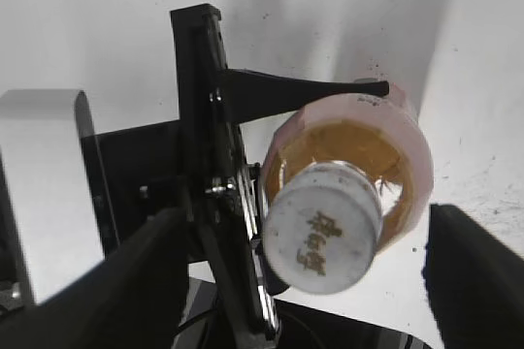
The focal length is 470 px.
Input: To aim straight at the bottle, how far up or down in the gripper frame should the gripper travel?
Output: up by 1.3 cm
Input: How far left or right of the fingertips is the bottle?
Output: right by 1.1 cm
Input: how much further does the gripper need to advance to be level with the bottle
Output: 1.5 cm
